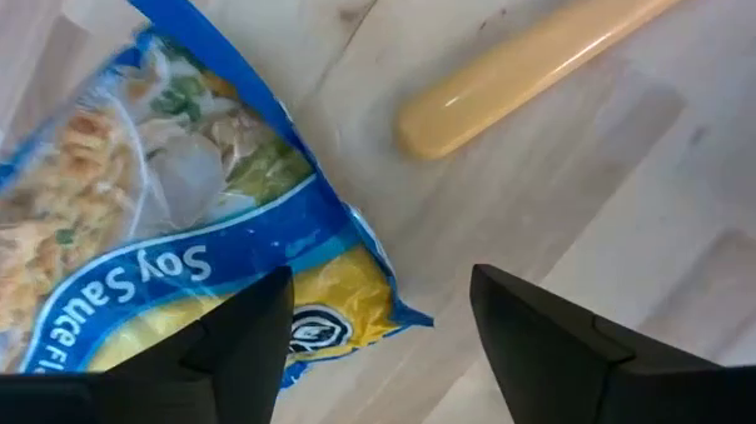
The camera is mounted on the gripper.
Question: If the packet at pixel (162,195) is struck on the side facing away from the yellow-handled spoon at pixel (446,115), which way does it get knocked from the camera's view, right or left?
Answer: right

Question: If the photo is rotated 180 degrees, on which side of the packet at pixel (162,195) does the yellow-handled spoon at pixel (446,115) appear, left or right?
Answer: left

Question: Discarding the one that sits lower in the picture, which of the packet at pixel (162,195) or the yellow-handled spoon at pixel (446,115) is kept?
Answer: the yellow-handled spoon

